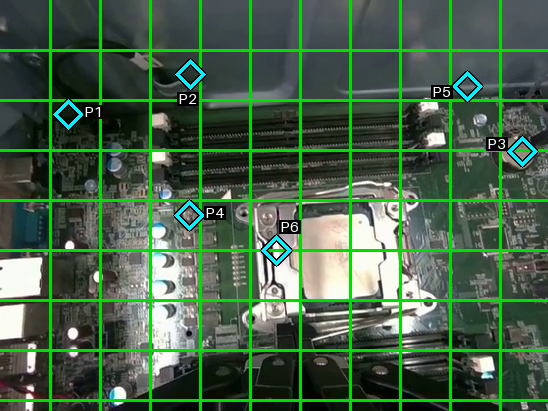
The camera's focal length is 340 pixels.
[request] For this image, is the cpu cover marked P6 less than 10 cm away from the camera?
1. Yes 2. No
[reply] 2
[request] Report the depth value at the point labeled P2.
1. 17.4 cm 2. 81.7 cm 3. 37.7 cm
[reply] 1
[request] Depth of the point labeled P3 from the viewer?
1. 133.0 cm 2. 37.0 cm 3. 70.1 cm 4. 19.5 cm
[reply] 4
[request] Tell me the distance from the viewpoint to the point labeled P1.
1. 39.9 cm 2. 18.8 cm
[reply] 2
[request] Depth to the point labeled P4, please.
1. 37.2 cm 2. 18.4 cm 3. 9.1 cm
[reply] 2
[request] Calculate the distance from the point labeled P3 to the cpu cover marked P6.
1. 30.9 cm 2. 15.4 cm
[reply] 2
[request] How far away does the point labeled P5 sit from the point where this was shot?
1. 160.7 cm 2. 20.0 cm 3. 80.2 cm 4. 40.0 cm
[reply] 2
